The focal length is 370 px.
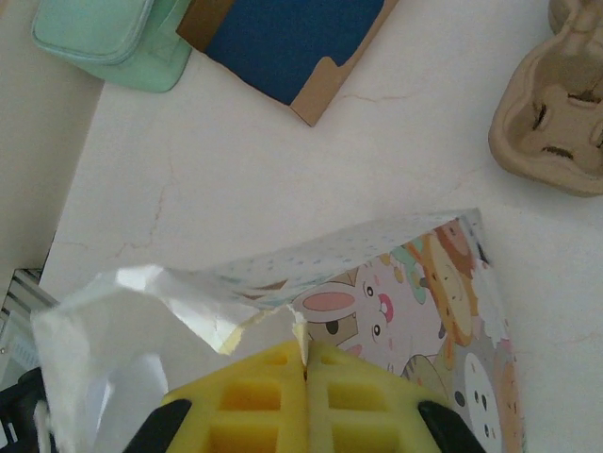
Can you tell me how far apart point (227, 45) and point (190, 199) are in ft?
0.67

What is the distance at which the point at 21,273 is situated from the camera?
0.63 meters

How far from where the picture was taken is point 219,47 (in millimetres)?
485

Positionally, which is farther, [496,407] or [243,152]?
[243,152]

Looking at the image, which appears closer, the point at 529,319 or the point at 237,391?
the point at 237,391

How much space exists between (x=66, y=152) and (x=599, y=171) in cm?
72.2

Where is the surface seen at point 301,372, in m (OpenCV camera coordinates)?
(0.000, 0.029, 0.074)

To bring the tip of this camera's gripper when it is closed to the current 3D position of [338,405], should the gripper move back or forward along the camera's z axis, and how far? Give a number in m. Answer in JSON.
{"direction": "back", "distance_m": 0.021}

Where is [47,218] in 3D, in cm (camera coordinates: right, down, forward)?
(-44.1, -1.4, 64.1)

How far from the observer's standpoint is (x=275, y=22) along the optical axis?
1.474 feet

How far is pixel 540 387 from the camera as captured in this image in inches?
12.23

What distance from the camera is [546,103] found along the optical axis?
0.30 metres

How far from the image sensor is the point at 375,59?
0.40 m

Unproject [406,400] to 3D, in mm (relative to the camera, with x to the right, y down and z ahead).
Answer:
(19, 30, 64)

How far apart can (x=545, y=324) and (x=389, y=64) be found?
0.956 ft

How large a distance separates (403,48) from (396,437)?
408 millimetres

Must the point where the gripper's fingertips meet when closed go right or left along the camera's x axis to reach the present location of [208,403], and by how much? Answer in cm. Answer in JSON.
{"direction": "left", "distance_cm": 1.7}

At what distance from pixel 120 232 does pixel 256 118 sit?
0.870 feet

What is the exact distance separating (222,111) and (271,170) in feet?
0.37

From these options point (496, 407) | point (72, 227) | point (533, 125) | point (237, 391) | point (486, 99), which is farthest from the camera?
point (72, 227)

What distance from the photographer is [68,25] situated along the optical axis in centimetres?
48.9

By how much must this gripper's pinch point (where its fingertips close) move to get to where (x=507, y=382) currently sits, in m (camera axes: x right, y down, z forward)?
(0.145, 0.076, 0.164)

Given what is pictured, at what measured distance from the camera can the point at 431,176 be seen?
1.195 ft

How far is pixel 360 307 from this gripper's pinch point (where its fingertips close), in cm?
4.4

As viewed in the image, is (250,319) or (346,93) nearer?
(250,319)

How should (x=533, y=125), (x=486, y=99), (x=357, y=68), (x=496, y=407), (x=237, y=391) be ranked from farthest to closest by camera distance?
(x=357, y=68)
(x=486, y=99)
(x=533, y=125)
(x=496, y=407)
(x=237, y=391)

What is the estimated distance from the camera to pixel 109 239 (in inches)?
21.45
